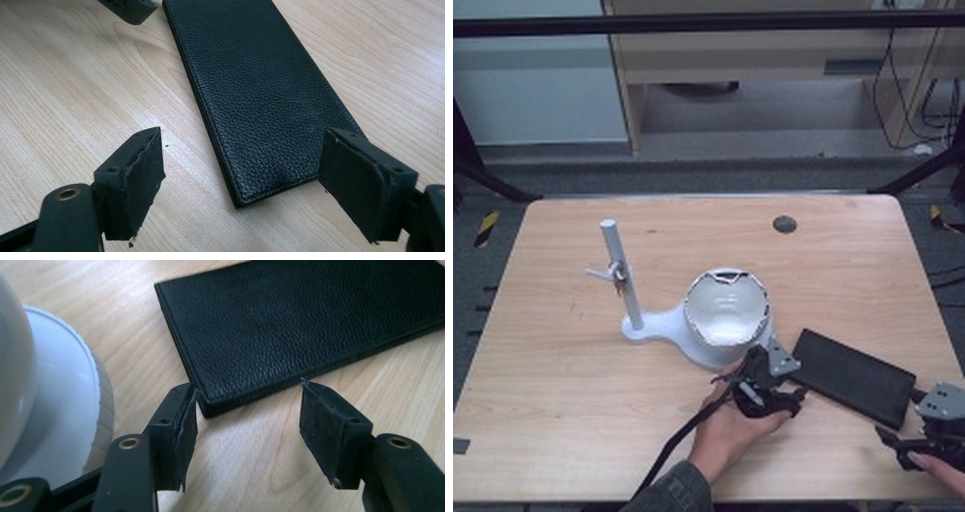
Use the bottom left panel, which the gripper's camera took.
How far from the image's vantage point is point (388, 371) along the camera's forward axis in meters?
0.13

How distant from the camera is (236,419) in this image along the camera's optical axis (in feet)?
0.47

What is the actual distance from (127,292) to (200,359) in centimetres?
15.7

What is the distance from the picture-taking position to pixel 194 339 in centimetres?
14.7

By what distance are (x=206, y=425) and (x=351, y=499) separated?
0.271ft

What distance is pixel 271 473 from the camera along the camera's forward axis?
12.2cm

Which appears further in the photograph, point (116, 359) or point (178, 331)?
point (116, 359)

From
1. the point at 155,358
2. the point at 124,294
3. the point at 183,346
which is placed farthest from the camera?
the point at 124,294

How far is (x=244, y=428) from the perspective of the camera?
5.45 inches

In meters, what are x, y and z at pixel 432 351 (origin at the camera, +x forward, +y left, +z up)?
(0.127, -0.114, 0.019)

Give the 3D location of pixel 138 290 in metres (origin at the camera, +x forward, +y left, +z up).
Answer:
(0.240, 0.084, 0.096)

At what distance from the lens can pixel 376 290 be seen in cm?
15.3

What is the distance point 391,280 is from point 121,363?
20.7 cm

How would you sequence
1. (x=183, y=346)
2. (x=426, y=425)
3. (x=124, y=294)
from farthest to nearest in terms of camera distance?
1. (x=124, y=294)
2. (x=183, y=346)
3. (x=426, y=425)

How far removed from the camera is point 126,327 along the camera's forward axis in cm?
21.8

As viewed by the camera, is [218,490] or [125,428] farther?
[125,428]

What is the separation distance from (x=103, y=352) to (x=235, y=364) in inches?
5.28

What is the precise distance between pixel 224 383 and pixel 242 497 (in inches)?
2.38

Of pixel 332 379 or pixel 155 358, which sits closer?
pixel 332 379

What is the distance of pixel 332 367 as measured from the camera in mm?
134

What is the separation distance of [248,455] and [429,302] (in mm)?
141

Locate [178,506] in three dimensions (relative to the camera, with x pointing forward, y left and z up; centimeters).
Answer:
(13.0, 2.4, -6.7)

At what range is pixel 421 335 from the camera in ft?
0.44
